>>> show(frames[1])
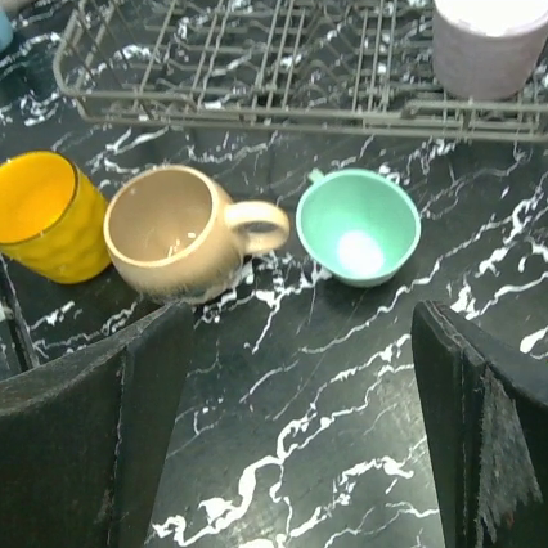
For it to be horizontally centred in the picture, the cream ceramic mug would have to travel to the right.
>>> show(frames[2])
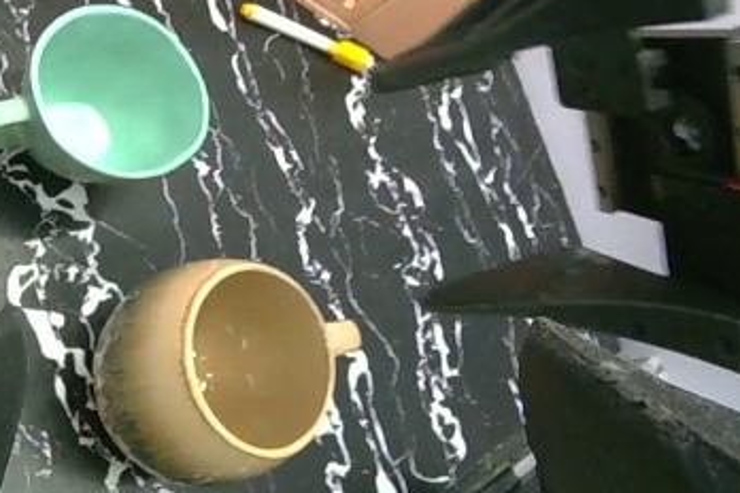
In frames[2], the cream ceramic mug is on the left.
